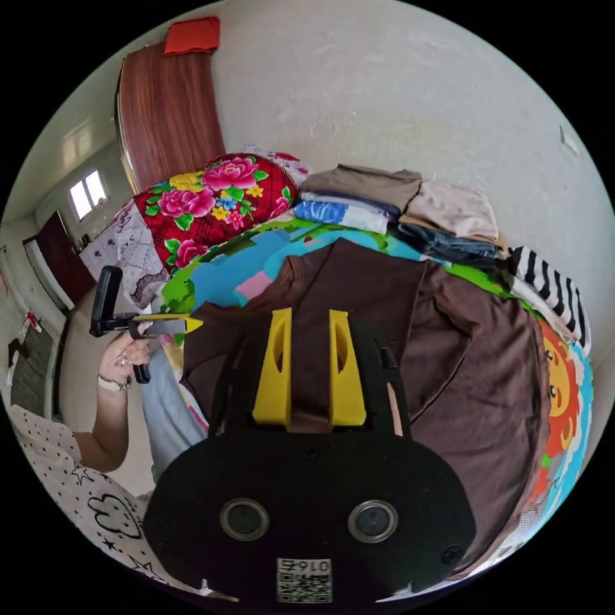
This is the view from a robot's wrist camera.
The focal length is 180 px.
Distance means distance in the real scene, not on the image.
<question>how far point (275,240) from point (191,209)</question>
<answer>Approx. 462 mm.</answer>
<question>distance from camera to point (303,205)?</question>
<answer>Approx. 834 mm.</answer>
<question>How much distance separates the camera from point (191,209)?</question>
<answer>Approx. 674 mm.</answer>
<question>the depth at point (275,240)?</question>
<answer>Approx. 751 mm.</answer>
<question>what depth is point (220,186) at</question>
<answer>Approx. 783 mm.</answer>
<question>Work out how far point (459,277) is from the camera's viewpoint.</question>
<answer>Approx. 492 mm.</answer>
